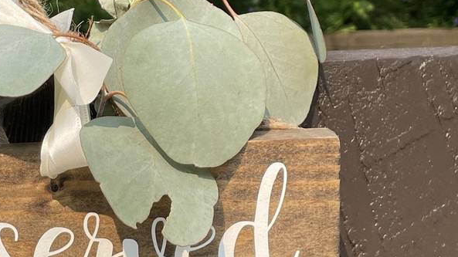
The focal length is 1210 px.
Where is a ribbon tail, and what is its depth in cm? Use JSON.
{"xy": [63, 136], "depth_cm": 62.9}
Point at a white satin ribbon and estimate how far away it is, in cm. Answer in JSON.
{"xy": [66, 76], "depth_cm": 62.6}
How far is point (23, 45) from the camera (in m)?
0.615
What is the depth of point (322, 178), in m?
0.669
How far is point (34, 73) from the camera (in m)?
0.596
